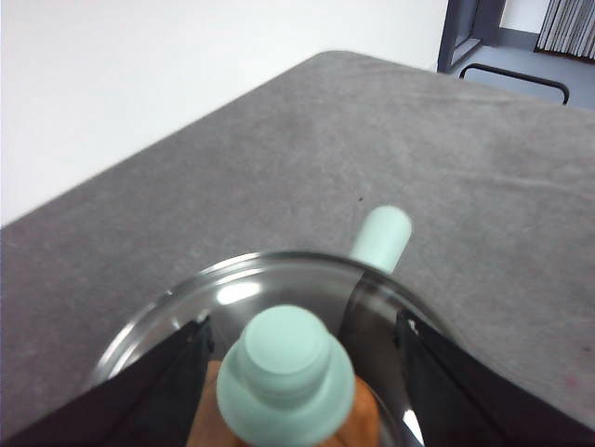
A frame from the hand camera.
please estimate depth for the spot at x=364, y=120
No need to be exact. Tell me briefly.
About 619 mm.

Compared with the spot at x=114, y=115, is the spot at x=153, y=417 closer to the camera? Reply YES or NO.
YES

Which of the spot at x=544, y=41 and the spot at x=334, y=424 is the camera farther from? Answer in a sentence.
The more distant is the spot at x=544, y=41.

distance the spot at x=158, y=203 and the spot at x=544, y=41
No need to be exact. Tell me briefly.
Just about 3196 mm.

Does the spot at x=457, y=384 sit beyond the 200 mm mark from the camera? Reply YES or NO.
NO

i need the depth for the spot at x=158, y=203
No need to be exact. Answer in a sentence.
I'd say 483 mm.

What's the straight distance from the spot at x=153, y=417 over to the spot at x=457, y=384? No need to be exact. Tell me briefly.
Around 61 mm.

